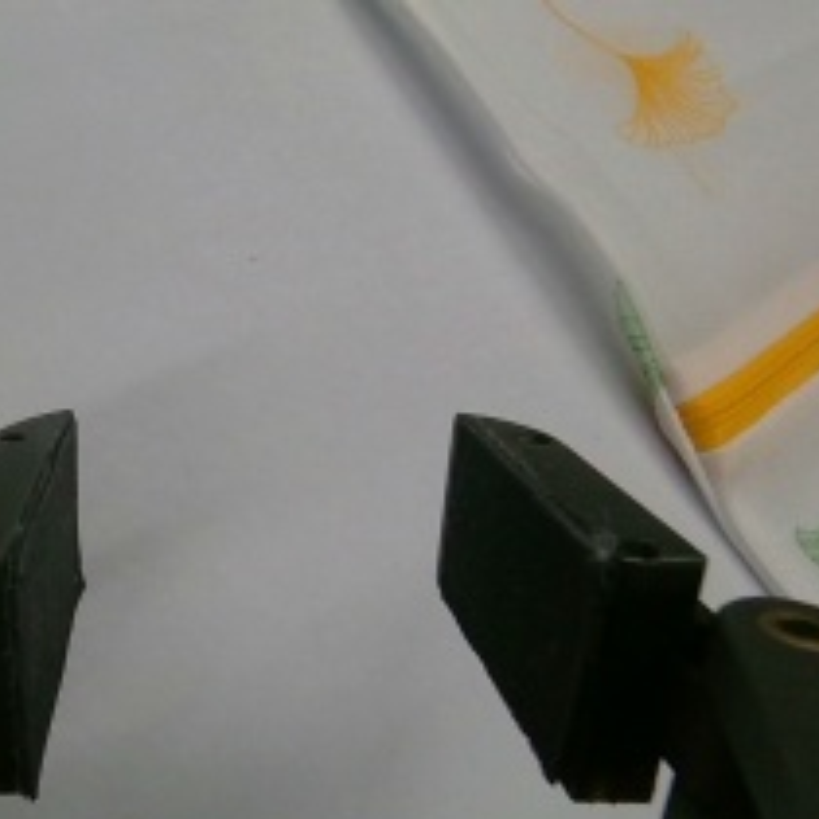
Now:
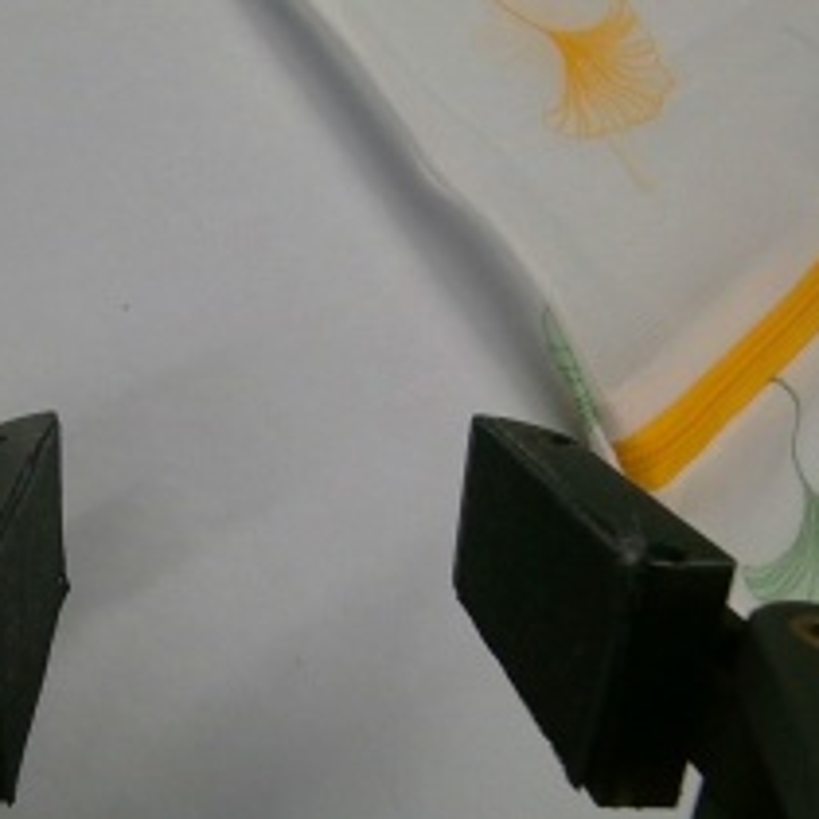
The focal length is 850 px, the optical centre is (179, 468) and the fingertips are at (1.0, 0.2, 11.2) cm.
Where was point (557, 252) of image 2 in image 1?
[628, 239]
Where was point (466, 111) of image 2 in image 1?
[547, 117]
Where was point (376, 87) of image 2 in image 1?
[468, 92]
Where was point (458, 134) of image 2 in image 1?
[540, 136]
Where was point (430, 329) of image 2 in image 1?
[511, 298]
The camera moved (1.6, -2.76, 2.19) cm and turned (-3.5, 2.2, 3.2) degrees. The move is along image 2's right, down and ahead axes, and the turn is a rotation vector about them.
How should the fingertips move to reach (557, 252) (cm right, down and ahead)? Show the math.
In image 1: (628, 239)
Lens distortion: small
With the camera's turn undone = (628, 239) rotated by (3.5, -2.2, -3.2) degrees = (580, 163)
Disparity in y = 163 - 252 = -89 px
Pixels from centre = 163 - 468 = -305 px
Depth = (focal length · move down - pixels from centre · move ahead) / disparity = (850 · (-2.76) - (-305) · 2.19) / (-89) = (-2346 - (-667.95)) / (-89) = -1678.05 / (-89) = 18.9 cm
Right of the camera = (x - centre x) · depth / focal length = (557 - 179) · 18.9 / 850 = 8.4 cm
Down from the camera = (y - centre y) · depth / focal length = (252 - 468) · 18.9 / 850 = -4.8 cm
Offset = (right, down, depth) - fingertips = (8.4, -4.8, 18.9) - (1.0, 0.2, 11.2) = (7.4, -5.0, 7.7) cm
Would closing now pinch that exact spot? no
